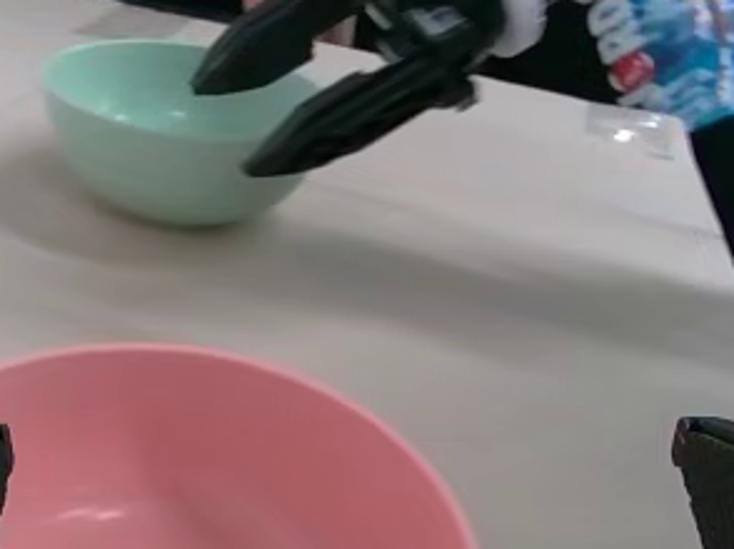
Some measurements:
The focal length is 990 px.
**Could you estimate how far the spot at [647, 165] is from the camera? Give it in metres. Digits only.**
0.650

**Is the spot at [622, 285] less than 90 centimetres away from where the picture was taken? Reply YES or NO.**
YES

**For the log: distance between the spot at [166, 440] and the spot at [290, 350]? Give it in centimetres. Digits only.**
11.0

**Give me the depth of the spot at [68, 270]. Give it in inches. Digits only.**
15.2

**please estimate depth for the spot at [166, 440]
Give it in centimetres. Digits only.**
25.8

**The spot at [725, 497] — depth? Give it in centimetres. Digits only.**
9.5

